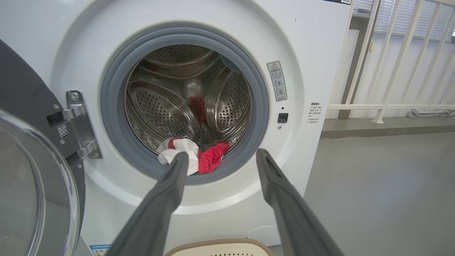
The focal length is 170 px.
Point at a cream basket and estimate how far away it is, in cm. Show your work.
Position in the image: (220, 247)
Opposite edges: (177, 247), (267, 247)
Span in the image = 267 - 177 = 90 px
Actual span ~ 21.5 cm
Depth = focal length * actual span / span in the image = 170 * 21.5 / 90 = 40.6 cm
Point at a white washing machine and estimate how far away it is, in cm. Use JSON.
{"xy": [320, 64], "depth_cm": 32.0}
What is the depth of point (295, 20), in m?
0.284
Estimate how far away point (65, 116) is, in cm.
26.3
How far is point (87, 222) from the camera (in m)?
0.373
